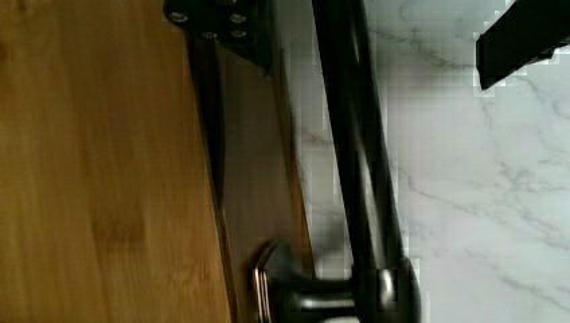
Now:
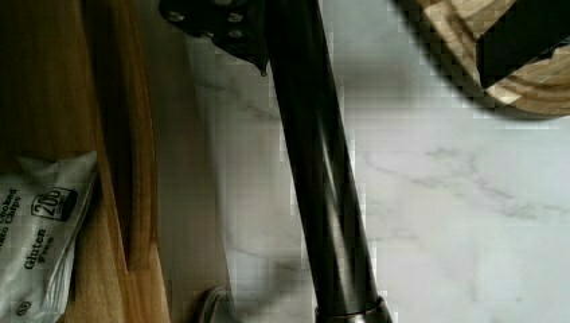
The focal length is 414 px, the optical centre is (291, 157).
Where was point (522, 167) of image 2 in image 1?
out of view
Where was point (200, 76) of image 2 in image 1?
[385, 29]
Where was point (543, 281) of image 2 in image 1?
out of view
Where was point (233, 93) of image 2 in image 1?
[416, 45]
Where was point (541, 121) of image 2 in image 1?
out of view
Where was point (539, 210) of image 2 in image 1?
out of view
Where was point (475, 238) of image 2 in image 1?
out of view
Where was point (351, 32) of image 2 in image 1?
out of view
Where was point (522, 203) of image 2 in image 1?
out of view
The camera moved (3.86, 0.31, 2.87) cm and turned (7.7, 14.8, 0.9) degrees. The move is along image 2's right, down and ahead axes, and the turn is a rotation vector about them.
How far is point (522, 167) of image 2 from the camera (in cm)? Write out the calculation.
In image 1: out of view, so can't triangulate
Depth ≈ 22.5 cm
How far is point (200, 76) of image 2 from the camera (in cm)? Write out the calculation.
In image 1: (385, 29)
Lens distortion: small
Corrected for the turn = (385, 29) rotated by (-7.7, -14.8, -0.9) degrees = (274, 90)
Disparity in x = 274 - 200 = 74 px
Pixels from centre = 274 - 291 = -17 px
Depth = (focal length · move right - pixels from centre · move ahead) / disparity = (414 · 3.86 - (-17) · 2.87) / 74 = (1598.04 - (-48.79)) / 74 = 1646.83 / 74 = 22.3 cm
